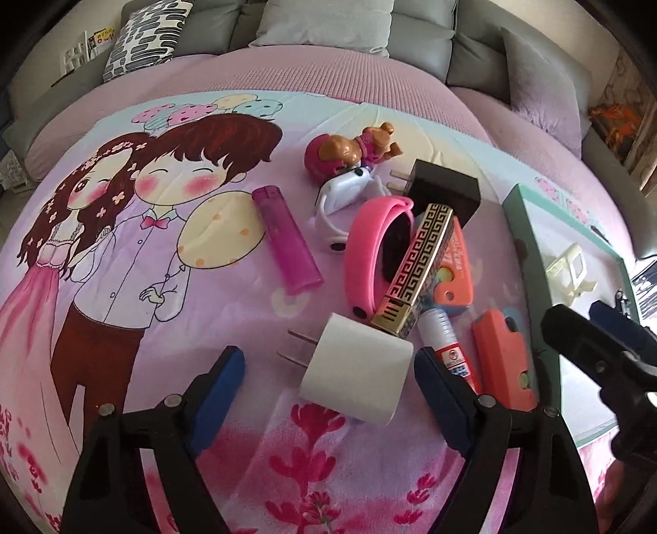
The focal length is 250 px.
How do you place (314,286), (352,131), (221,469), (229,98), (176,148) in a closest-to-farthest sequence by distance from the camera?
(221,469)
(314,286)
(176,148)
(352,131)
(229,98)

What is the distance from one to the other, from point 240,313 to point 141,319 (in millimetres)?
63

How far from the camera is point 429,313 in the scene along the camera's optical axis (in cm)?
13.1

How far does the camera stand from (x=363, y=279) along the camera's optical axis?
0.112m

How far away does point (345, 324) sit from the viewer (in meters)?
0.109

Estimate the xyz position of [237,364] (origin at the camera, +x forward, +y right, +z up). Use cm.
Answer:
(10.2, -3.9, -3.6)

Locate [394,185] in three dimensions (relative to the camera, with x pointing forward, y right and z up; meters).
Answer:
(0.177, 0.051, 0.074)

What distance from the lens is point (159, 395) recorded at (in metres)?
0.100

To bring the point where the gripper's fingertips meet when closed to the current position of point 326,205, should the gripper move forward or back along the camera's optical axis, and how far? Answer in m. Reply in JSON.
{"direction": "forward", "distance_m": 0.020}

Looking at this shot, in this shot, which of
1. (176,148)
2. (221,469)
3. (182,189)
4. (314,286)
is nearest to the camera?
(221,469)

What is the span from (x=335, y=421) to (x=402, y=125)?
0.980 ft

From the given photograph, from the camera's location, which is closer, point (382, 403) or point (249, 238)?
point (382, 403)

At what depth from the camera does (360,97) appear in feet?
0.985

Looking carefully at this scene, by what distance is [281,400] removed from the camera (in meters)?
0.110

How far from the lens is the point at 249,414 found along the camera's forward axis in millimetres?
105

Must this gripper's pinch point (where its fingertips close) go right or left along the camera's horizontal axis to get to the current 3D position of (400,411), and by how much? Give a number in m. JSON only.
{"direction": "right", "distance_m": 0.038}

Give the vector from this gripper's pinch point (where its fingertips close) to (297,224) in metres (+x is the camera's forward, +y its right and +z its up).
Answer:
(0.028, -0.019, 0.073)

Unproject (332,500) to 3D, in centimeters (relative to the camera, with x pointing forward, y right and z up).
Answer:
(8.8, 0.3, -10.4)

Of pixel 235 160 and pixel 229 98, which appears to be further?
pixel 229 98

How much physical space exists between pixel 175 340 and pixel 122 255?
0.082 meters

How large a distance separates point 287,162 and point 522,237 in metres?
0.206

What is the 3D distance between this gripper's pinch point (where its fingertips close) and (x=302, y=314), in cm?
2.2

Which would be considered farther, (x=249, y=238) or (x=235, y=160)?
(x=235, y=160)

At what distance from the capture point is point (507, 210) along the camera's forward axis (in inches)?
7.52

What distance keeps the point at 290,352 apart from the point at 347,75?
47.1 centimetres

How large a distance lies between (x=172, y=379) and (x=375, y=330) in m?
0.106

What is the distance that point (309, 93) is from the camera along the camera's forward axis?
0.287m
